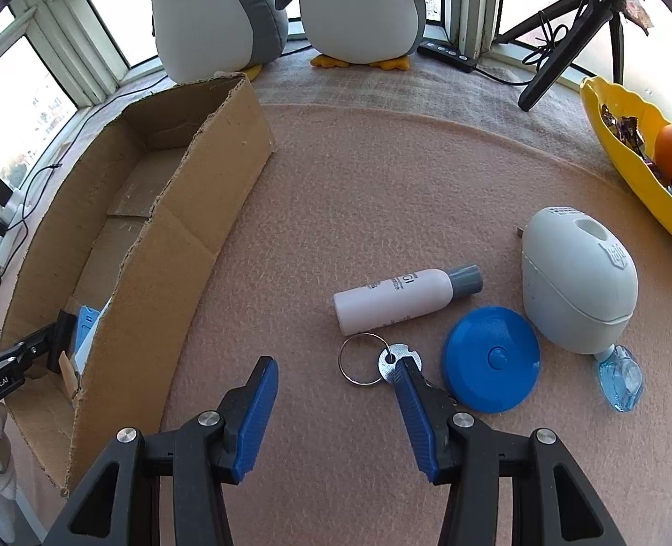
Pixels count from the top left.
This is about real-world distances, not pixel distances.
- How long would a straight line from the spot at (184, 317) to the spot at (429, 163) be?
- 176 mm.
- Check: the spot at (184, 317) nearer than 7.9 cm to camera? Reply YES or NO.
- NO.
